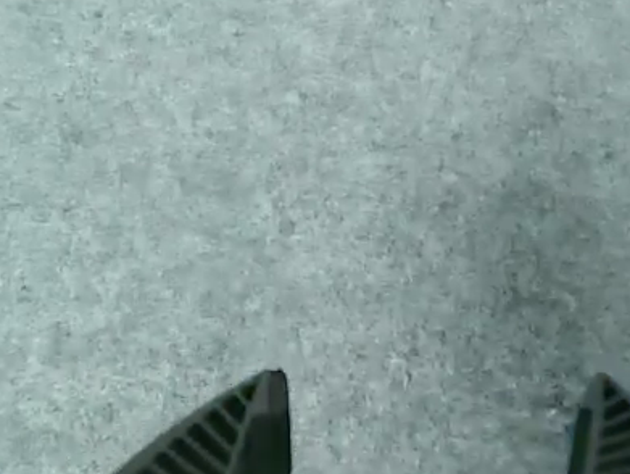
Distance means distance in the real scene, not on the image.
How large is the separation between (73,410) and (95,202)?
0.095 m

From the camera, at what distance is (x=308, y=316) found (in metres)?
0.323

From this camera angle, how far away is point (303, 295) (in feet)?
1.070

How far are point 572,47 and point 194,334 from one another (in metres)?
0.225

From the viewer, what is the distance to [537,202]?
332 millimetres

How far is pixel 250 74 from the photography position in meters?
0.358

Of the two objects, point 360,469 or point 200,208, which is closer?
point 360,469

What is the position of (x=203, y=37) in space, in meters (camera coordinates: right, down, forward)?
(-0.055, -0.098, 0.365)

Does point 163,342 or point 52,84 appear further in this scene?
point 52,84

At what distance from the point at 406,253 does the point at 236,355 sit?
89 millimetres

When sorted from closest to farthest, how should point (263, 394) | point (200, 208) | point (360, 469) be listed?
point (263, 394) < point (360, 469) < point (200, 208)

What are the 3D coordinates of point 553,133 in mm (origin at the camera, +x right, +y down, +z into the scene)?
(112, -49, 341)

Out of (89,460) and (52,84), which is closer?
(89,460)

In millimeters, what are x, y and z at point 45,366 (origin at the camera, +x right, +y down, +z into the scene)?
(-119, 57, 323)

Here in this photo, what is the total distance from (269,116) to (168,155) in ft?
0.169

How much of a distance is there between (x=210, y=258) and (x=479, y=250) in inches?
4.82

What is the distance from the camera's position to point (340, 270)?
329 mm

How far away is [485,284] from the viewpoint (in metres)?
0.323

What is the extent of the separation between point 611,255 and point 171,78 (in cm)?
22.2

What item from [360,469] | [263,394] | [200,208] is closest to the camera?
[263,394]

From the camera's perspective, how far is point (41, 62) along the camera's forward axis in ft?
1.200

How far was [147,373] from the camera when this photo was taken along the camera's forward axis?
32.0 cm

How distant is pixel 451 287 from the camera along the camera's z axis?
324 millimetres
